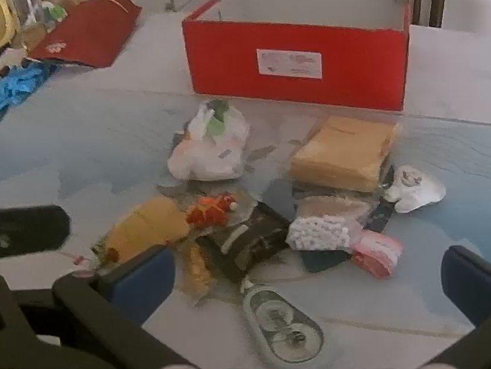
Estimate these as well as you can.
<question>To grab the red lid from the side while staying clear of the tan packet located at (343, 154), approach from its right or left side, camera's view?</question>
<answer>left</answer>
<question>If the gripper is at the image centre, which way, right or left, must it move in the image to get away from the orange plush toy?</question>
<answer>right</answer>
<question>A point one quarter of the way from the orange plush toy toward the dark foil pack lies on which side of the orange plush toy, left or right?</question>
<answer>right</answer>
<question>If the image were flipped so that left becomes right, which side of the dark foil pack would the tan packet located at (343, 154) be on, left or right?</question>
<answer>left</answer>
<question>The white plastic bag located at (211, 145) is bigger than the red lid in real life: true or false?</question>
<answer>false</answer>
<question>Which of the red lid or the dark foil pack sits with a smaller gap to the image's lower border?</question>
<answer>the dark foil pack</answer>
